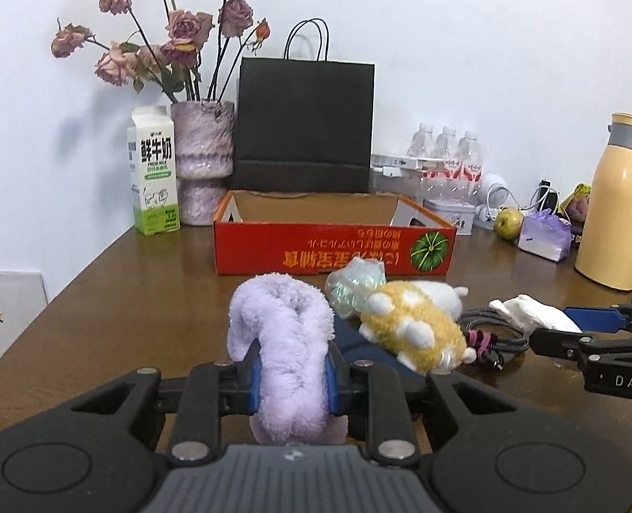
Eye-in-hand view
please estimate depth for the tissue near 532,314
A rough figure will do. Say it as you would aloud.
Two hundred twelve millimetres.
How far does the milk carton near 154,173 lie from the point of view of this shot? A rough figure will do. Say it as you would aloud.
Five hundred sixty-one millimetres.
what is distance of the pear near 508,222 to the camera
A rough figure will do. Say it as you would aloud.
Six hundred seventy-four millimetres.
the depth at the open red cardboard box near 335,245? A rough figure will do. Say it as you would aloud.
Four hundred forty-eight millimetres.
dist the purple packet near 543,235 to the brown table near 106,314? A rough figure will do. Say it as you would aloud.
Seven hundred thirty-eight millimetres.
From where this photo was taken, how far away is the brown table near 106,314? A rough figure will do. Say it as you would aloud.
Three hundred thirty millimetres.
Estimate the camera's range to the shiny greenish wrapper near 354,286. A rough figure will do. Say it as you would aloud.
Three hundred thirty-five millimetres.
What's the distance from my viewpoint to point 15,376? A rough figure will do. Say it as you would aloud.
Two hundred eleven millimetres.
